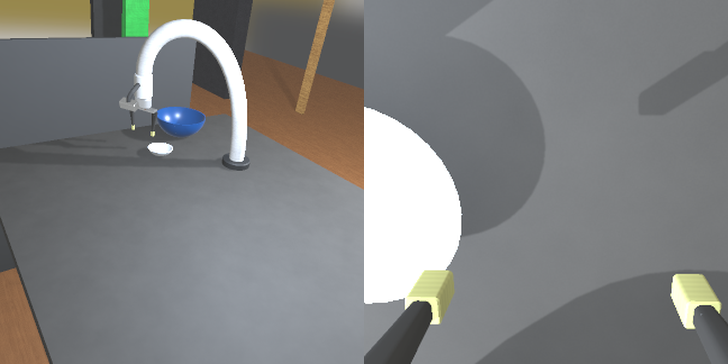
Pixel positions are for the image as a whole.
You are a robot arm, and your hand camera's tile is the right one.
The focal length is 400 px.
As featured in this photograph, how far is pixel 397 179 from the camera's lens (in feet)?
0.535

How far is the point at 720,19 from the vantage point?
140 mm

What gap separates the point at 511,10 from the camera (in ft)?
0.466

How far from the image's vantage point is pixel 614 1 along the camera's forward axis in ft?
0.458

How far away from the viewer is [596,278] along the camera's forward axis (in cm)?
18.2

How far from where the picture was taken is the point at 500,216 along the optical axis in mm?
172

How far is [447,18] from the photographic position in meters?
0.144
